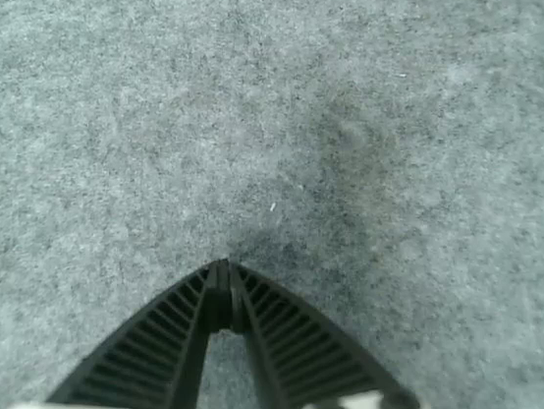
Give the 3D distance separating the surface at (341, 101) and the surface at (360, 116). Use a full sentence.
Between the surface at (341, 101) and the surface at (360, 116), the distance is 1 cm.
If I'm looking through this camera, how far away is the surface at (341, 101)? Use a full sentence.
Relative to the camera, the surface at (341, 101) sits at a depth of 18 cm.
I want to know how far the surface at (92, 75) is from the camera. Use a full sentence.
The estimated depth of the surface at (92, 75) from the camera is 18 cm.
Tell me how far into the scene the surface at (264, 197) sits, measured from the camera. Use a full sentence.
The estimated depth of the surface at (264, 197) from the camera is 17 cm.
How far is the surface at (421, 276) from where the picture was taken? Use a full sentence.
The surface at (421, 276) is at a depth of 16 cm.
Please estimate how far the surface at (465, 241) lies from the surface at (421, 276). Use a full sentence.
The surface at (421, 276) lies at a distance from the surface at (465, 241) of about 2 cm.
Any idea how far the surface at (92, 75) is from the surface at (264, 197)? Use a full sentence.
In the real scene, the surface at (92, 75) and the surface at (264, 197) are separated by 9 cm, point to point.
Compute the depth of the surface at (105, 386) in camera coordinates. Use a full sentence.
The surface at (105, 386) lies at roughly 8 cm from the camera.
